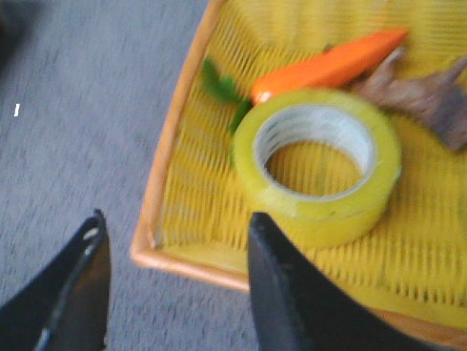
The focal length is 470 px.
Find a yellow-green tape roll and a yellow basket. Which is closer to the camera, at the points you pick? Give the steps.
Yellow-green tape roll: pixel (335, 118), depth: about 34.5 cm
Yellow basket: pixel (409, 271), depth: about 31.2 cm
Compare the depths: 31.2 < 34.5
Closer to the camera: yellow basket
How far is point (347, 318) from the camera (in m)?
0.068
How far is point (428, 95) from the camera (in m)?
0.354
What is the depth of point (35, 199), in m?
0.430
